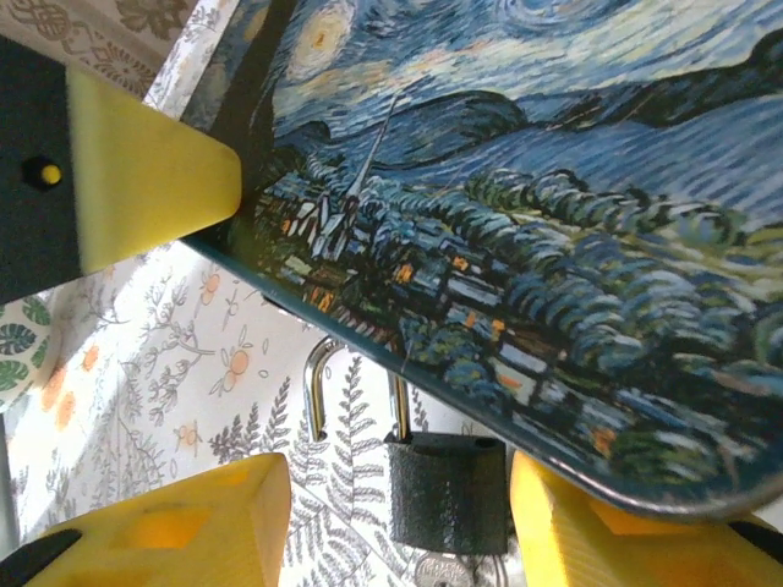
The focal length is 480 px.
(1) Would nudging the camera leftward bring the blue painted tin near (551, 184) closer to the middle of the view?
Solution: No.
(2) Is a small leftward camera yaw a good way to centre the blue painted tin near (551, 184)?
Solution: No.
